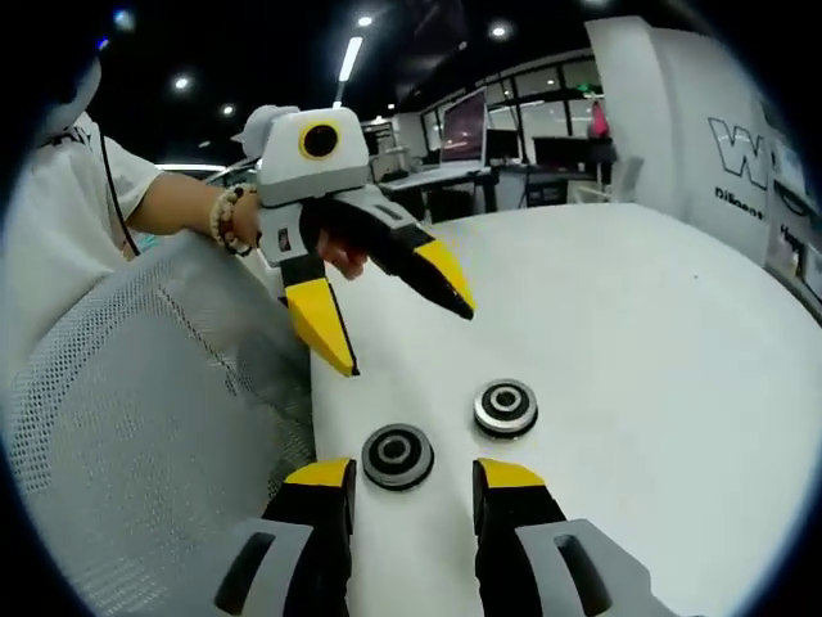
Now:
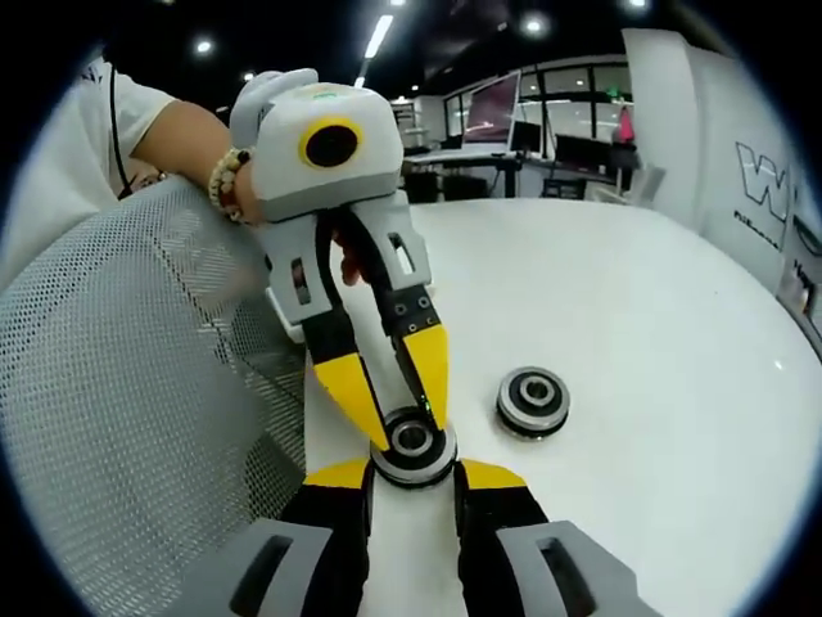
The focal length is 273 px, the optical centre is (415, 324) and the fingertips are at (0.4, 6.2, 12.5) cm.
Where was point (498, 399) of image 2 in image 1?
[473, 409]
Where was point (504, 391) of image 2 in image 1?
[477, 402]
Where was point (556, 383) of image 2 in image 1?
[524, 391]
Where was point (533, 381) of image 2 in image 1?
[502, 391]
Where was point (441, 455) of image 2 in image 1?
[418, 461]
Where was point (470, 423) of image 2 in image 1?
[449, 432]
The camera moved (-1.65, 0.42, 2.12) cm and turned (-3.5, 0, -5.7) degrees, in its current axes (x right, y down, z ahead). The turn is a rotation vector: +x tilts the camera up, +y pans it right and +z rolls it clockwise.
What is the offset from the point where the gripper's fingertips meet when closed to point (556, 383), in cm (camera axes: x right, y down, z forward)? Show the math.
Same point in image 1: (524, 391)
Lens distortion: too large to triangulate
Depth ≈ 13.6 cm
Right of the camera ≈ 8.0 cm
Down from the camera ≈ 3.3 cm
Offset = (right, down, depth) − fingertips = (8.0, 3.3, 13.6) − (0.4, 6.2, 12.5) = (7.6, -2.9, 1.1) cm
Would the fingertips close on that exact spot? no
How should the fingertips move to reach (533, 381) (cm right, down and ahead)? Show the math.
Same point in image 1: (502, 391)
Lens distortion: too large to triangulate
Depth ≈ 13.8 cm
Right of the camera ≈ 6.5 cm
Down from the camera ≈ 3.1 cm
Offset = (right, down, depth) − fingertips = (6.5, 3.1, 13.8) − (0.4, 6.2, 12.5) = (6.1, -3.1, 1.3) cm
Would the fingertips close on that exact spot? no
